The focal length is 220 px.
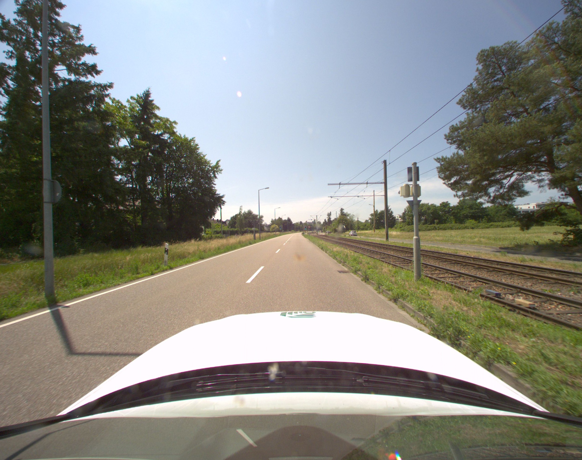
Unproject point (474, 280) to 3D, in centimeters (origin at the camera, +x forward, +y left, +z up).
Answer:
(759, -625, -179)

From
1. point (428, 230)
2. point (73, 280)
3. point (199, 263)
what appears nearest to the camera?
point (73, 280)

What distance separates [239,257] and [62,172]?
48.2ft

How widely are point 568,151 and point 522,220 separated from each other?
945cm

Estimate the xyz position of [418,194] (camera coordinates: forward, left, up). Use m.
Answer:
(6.12, -3.47, 0.96)

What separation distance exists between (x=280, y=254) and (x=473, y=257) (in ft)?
36.9

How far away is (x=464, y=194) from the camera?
64.4ft

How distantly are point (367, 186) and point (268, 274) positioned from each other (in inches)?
912

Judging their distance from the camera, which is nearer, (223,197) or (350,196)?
(350,196)

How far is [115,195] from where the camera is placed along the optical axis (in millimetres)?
21506

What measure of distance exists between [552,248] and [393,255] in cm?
1169

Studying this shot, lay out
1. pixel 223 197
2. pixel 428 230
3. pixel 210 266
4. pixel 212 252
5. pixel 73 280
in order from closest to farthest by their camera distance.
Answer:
pixel 73 280, pixel 210 266, pixel 212 252, pixel 223 197, pixel 428 230

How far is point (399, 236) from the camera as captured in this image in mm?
39176

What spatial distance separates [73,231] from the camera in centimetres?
1879

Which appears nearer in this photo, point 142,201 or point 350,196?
point 350,196

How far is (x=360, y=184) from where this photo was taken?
27.6m

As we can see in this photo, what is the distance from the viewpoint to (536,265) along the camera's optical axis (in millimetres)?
9644

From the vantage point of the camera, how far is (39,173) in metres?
16.0

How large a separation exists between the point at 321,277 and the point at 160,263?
6.61m

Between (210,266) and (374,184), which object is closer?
(210,266)

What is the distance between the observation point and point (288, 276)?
24.0 feet

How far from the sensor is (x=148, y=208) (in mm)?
27472

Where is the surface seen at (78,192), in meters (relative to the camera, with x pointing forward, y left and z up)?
(19.27, 19.17, 3.12)
